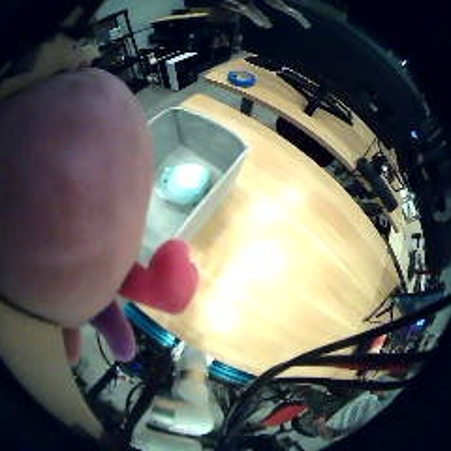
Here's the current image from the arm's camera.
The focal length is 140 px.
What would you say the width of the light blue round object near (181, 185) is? 0.096 m wide.
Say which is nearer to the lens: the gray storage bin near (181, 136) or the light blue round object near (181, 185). The light blue round object is nearer.
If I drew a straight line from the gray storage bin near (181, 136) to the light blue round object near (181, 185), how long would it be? Looks like 0.185 m.
